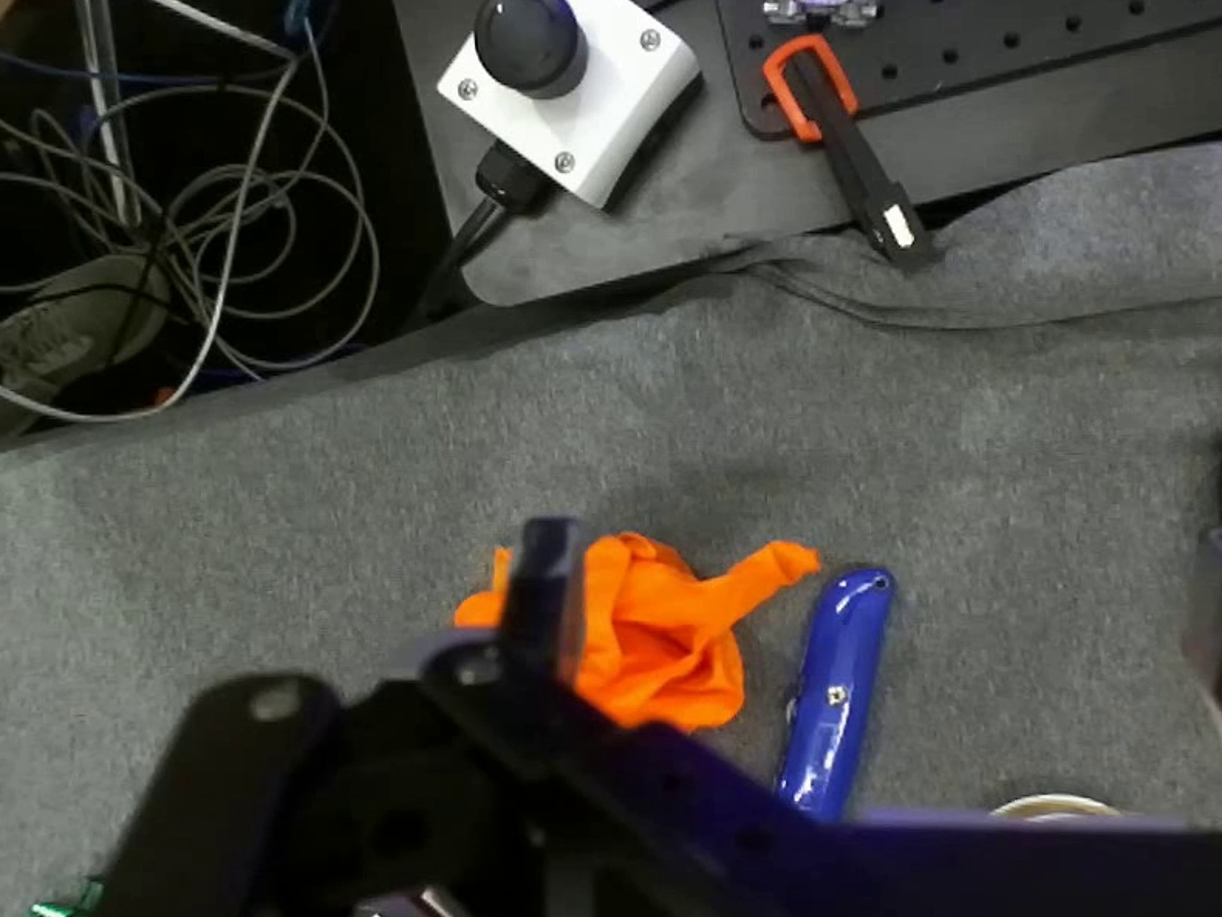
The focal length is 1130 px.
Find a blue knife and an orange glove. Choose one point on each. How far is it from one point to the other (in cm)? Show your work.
Blue knife: pixel (839, 687), depth: about 51.6 cm
Orange glove: pixel (664, 633), depth: about 47.7 cm
Gap in the image plane: about 8.5 cm
Depth gap = 51.6 - 47.7 = 3.9 cm
Distance = sqrt(gap in the image plane^2 + depth gap^2) = sqrt(8.5^2 + 3.9^2) = 9.4 cm
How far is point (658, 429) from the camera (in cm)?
52.6
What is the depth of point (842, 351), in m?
0.508
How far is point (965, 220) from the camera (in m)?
0.477
